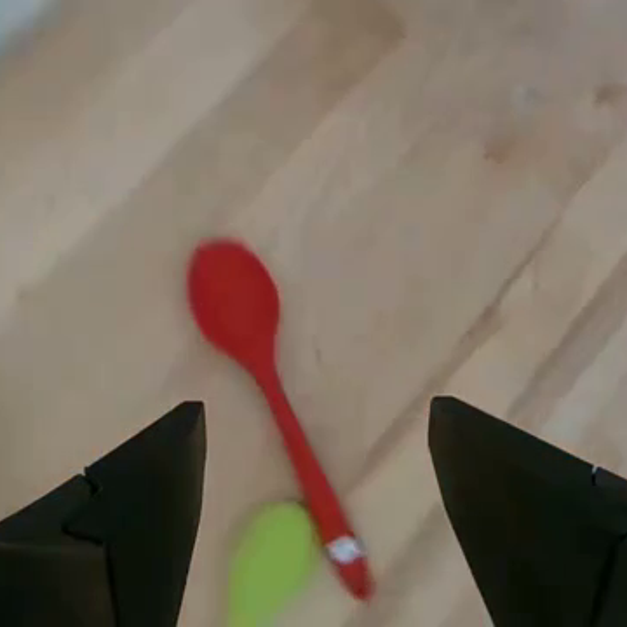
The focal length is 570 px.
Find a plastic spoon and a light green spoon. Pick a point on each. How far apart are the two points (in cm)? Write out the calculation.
Plastic spoon: at (230, 286), depth: about 28.9 cm
Light green spoon: at (277, 556), depth: about 28.6 cm
Difference in the image plane: about 13.9 cm
Depth difference = 28.9 - 28.6 = 0.3 cm
Straight-line distance = sqrt(difference in the image plane^2 + depth difference^2) = sqrt(13.9^2 + 0.3^2) = 13.9 cm
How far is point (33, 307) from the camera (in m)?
0.28
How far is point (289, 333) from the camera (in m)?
0.30
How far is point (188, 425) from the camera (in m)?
0.09
